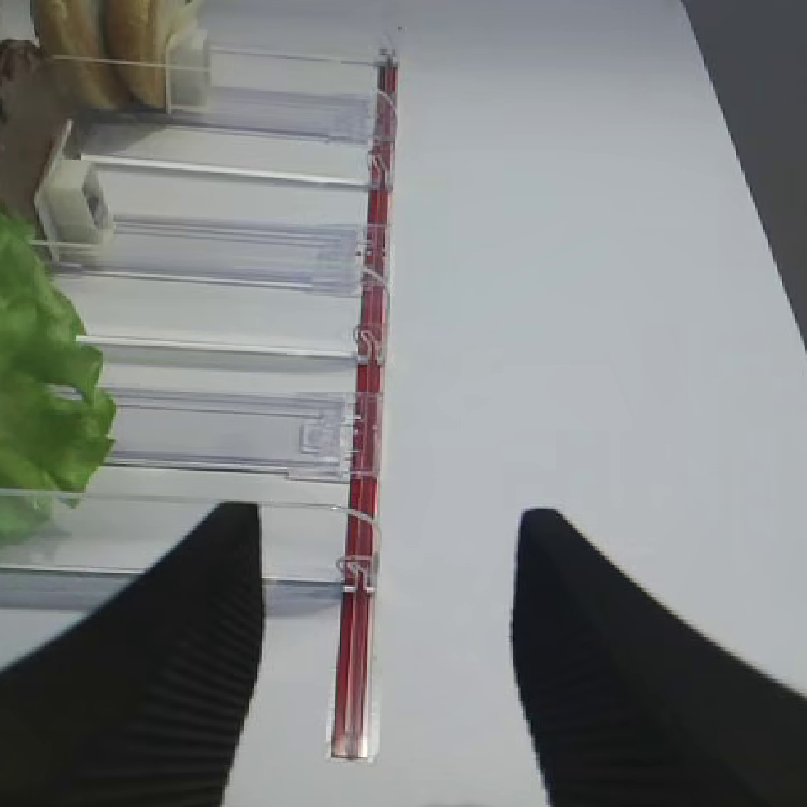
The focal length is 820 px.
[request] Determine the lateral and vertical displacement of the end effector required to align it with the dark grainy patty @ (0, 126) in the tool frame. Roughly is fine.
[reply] left 15 cm and up 4 cm
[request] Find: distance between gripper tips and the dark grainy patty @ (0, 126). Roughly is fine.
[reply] 27 cm
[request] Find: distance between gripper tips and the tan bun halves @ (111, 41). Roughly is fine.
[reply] 36 cm
